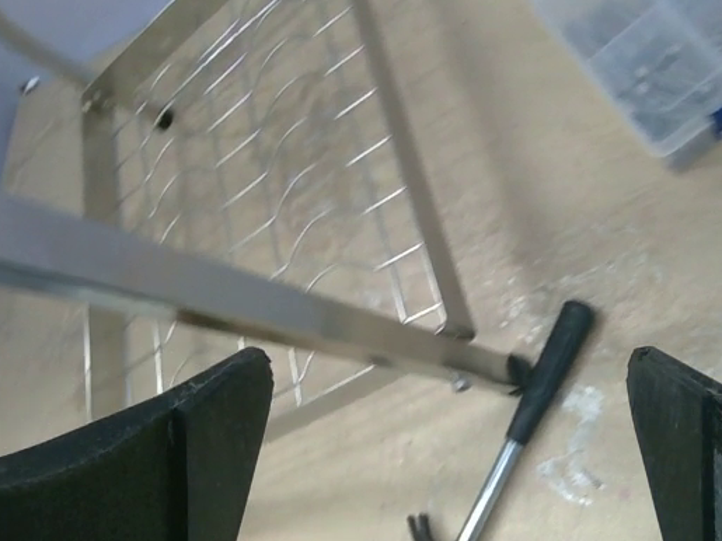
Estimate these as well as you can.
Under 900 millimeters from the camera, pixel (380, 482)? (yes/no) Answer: yes
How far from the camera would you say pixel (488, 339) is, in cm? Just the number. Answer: 34
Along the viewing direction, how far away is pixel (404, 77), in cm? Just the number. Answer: 44
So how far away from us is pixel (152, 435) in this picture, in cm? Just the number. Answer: 10
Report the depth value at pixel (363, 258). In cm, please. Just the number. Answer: 42
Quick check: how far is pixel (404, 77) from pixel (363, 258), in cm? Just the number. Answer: 14
